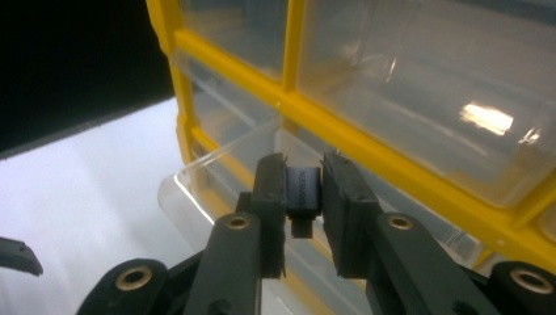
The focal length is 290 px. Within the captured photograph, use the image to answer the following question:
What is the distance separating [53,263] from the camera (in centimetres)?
30.2

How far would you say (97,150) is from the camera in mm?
425

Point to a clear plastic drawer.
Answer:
[217, 177]

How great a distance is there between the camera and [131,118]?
0.481m

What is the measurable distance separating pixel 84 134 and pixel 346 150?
454mm

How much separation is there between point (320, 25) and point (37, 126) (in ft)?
1.578

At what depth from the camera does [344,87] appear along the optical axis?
0.142 meters

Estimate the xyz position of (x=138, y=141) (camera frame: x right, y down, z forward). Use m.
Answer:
(-0.217, -0.025, 0.444)

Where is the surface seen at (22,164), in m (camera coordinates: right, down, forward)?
(-0.356, 0.010, 0.396)

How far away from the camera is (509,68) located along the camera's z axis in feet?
0.311

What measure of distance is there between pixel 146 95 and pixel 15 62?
176 millimetres

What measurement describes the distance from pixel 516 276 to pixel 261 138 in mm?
132

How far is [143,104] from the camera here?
0.513 m

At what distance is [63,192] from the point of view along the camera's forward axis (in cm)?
36.7

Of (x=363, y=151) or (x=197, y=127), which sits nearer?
(x=363, y=151)

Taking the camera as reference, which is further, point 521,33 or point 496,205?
point 496,205

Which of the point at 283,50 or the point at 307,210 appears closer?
the point at 307,210

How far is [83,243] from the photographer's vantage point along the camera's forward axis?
31.8 centimetres

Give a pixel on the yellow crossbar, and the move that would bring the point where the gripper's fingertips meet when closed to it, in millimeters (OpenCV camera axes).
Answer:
(361,145), offset (32, -13, 27)
